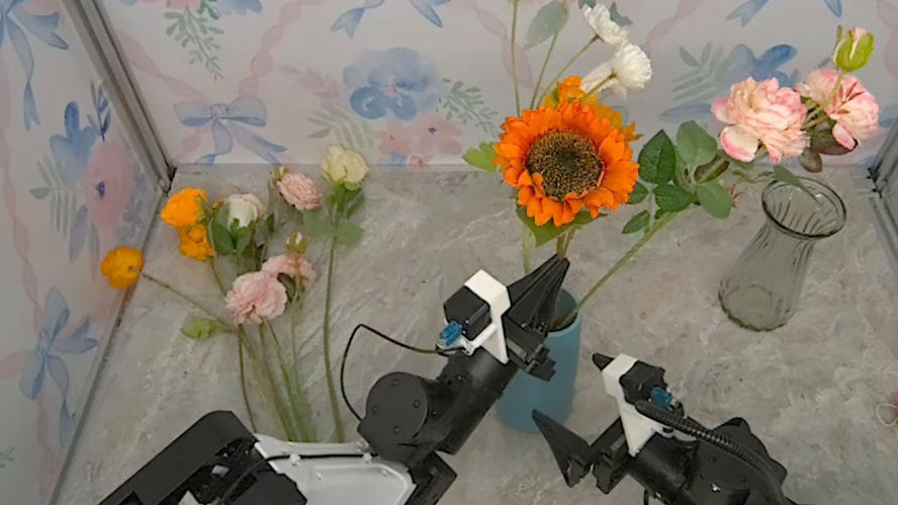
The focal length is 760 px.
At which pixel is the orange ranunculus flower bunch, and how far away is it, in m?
(183, 207), 1.113 m
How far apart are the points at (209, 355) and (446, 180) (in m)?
0.452
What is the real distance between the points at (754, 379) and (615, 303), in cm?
21.0
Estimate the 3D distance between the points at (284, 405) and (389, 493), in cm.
37.7
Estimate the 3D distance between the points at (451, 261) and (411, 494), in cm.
51.0
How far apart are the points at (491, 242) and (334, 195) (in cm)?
25.0
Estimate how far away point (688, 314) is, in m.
1.065
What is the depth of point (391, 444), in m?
0.607
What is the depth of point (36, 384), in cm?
92.5
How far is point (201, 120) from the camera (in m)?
1.194
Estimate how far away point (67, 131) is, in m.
1.004
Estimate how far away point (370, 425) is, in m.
0.620
